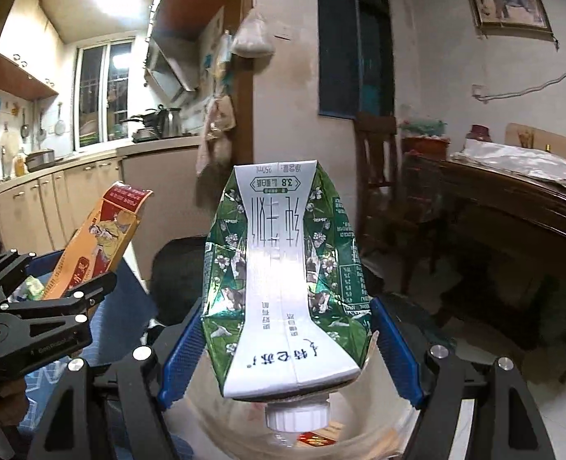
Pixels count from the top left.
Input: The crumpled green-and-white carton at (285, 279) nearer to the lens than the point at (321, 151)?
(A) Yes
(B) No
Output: A
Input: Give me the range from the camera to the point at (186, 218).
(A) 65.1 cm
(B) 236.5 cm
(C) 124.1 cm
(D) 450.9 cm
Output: C
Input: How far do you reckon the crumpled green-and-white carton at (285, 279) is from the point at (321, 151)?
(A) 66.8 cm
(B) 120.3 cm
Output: B
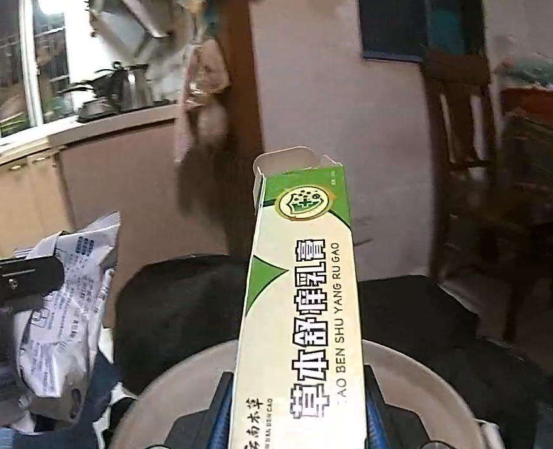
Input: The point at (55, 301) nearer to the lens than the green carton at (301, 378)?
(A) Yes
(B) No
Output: B
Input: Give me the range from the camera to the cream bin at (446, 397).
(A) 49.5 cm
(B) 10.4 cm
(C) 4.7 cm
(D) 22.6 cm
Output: D
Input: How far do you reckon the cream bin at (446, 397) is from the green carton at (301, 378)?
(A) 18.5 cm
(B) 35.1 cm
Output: A
